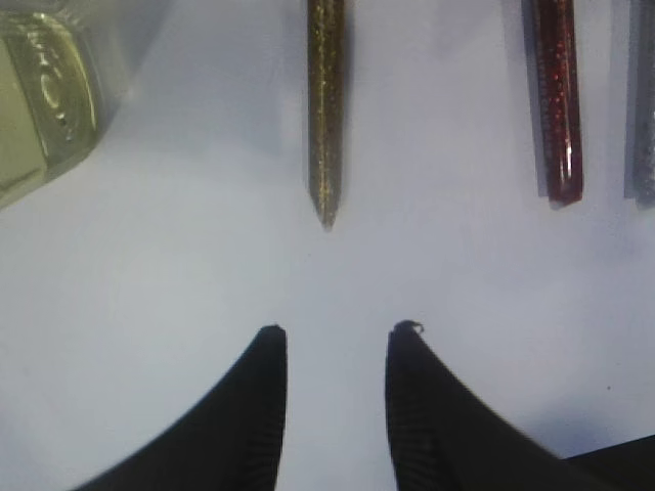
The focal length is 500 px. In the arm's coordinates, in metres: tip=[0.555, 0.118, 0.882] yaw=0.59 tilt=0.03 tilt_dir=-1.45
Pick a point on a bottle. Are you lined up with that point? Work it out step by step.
Bottle: pixel (42, 101)
Spot straight below the gripper: (338, 204)
Gap right in the image ≈ -0.101 m
Gap up in the image ≈ 0.048 m
Image right, in the arm's axes = (cos(yaw), sin(yaw)) = (cos(0.59), sin(0.59)) = (0.831, 0.556)
Image up, in the arm's axes = (-sin(yaw), cos(yaw)) = (-0.556, 0.831)
Move = gap right × image right + gap up × image up = -0.101 × (0.831, 0.556) + 0.048 × (-0.556, 0.831) = (-0.111, -0.016) m
New position = tip + move = (0.555, 0.118) + (-0.111, -0.016) = (0.444, 0.102) m
Distance to move = √((-0.111)² + (-0.016)²) = 0.112 m
Lined up (within 0.02 m)? 0.112 ≥ 0.02, so no
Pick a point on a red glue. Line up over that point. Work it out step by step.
Red glue: pixel (559, 101)
Spot straight below the gripper: (338, 204)
Gap right in the image ≈ 0.086 m
Gap up in the image ≈ 0.046 m
Image right, in the arm's axes = (cos(yaw), sin(yaw)) = (cos(0.59), sin(0.59)) = (0.831, 0.556)
Image up, in the arm's axes = (-sin(yaw), cos(yaw)) = (-0.556, 0.831)
Move = gap right × image right + gap up × image up = 0.086 × (0.831, 0.556) + 0.046 × (-0.556, 0.831) = (0.046, 0.086) m
New position = tip + move = (0.555, 0.118) + (0.046, 0.086) = (0.601, 0.204) m
Distance to move = √(0.046² + 0.086²) = 0.098 m
Lined up before the move (within 0.02 m)? 0.098 ≥ 0.02, so no
